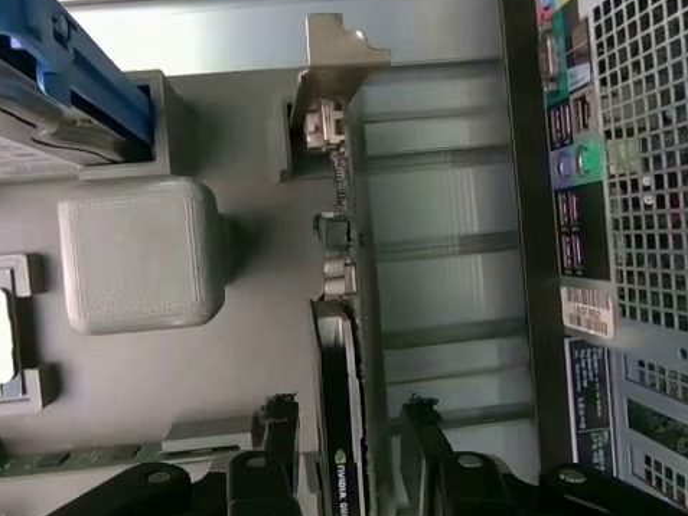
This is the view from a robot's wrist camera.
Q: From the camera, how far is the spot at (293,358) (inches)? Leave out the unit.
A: 9.8
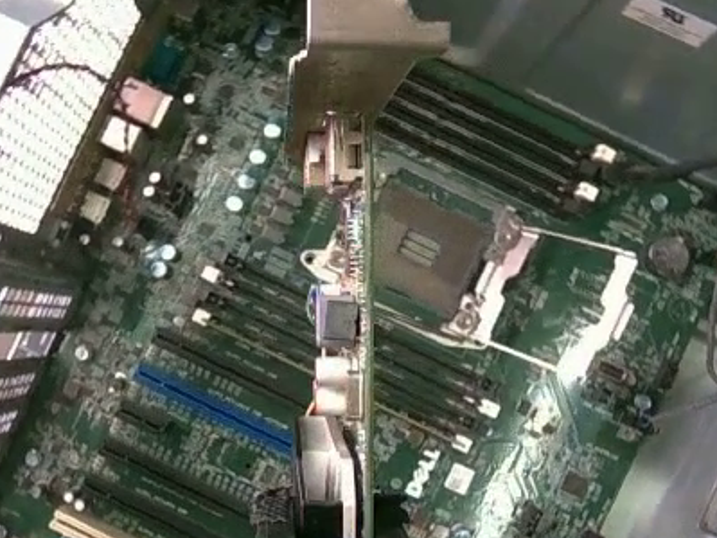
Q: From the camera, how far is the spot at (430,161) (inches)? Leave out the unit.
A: 14.4
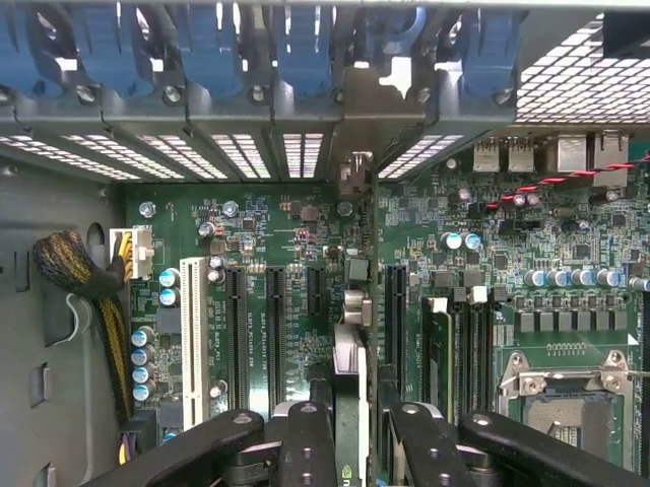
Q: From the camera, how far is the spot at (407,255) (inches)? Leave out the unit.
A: 8.2
